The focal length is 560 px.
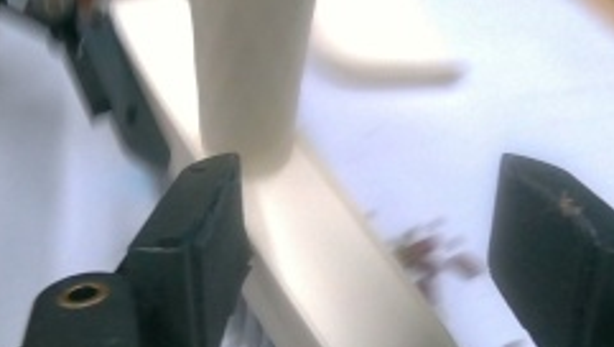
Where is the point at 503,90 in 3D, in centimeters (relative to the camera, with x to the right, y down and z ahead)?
(13.8, -5.8, 38.4)

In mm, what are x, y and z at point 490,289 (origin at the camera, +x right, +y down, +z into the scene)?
(90, 57, 269)

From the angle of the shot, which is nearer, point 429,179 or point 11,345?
point 11,345

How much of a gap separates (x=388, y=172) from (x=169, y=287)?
0.830ft

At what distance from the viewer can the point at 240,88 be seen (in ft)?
0.331

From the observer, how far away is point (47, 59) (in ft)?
1.153

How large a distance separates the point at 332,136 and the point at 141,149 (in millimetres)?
193

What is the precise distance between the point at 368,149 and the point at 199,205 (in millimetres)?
252

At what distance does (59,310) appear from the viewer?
66mm

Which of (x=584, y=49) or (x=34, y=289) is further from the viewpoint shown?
(x=584, y=49)

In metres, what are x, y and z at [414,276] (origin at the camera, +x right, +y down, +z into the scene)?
(0.053, 0.051, 0.270)

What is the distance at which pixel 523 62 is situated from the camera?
0.413 metres

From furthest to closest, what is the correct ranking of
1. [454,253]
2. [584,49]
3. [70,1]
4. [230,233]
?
[584,49], [454,253], [70,1], [230,233]

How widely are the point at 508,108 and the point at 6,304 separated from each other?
1.026 feet

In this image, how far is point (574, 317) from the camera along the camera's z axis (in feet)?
0.257

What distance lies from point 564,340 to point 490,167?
10.22 inches

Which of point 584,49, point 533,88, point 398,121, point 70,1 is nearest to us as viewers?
point 70,1

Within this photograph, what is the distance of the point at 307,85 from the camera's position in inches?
14.25

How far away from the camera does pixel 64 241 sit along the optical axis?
0.263 metres

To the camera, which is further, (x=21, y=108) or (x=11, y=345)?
(x=21, y=108)

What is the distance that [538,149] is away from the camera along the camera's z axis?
346 millimetres

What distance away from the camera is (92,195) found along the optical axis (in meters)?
0.283

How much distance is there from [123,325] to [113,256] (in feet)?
0.686
